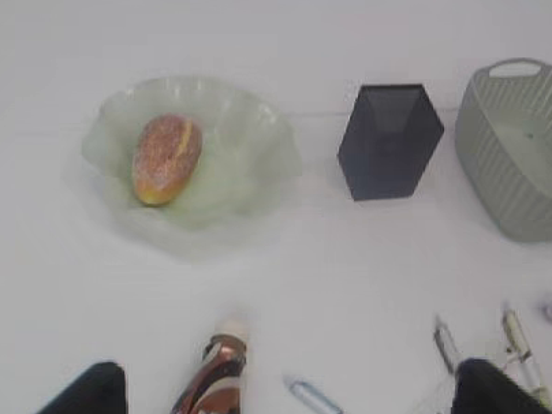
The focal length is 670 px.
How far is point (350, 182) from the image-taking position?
74.7 centimetres

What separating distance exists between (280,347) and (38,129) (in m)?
0.36

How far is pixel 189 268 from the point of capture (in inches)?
25.76

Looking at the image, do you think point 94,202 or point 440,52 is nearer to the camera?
point 94,202

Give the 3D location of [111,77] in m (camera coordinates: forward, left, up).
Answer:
(0.806, 0.195, 0.154)

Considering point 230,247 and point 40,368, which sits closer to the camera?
point 40,368

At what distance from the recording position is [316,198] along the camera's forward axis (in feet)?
2.41

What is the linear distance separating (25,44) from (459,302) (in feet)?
1.92

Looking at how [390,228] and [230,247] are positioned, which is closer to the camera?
[230,247]

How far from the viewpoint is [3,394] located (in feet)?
1.81

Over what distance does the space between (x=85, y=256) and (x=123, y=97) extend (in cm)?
17.7

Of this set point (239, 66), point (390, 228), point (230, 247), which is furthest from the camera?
point (239, 66)

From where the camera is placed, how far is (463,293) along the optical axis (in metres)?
0.69

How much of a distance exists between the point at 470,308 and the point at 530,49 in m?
0.47

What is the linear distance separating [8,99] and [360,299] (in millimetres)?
447

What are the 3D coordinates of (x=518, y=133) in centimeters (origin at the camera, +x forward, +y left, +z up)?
(85.7, -30.7, 9.3)

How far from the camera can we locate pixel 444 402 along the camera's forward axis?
59.9cm

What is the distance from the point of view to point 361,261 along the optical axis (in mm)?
691

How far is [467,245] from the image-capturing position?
0.73m

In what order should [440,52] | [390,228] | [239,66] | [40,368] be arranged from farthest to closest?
[440,52], [239,66], [390,228], [40,368]

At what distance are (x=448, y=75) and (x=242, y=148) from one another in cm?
32.8

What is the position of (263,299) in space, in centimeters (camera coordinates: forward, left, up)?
(64.4, 1.3, -9.0)

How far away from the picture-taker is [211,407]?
0.51 meters
